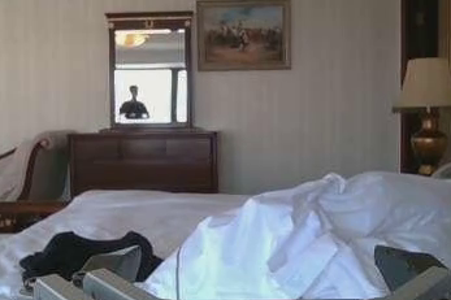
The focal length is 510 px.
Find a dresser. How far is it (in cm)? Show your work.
Position in the image: (174, 161)
Endpoints: (69, 163), (217, 160)
Size in the image = √((217 - 69)² + (163 - 160)²) = 148 px
Actual size ≈ 114.7 cm
Distance = focal length × actual size / size in the image = 510 × 114.7 / 148 = 395.2 cm
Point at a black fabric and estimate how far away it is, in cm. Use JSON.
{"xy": [65, 255], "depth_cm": 115.4}
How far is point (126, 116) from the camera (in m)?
4.370
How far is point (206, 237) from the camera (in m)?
0.951
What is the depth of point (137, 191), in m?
2.358
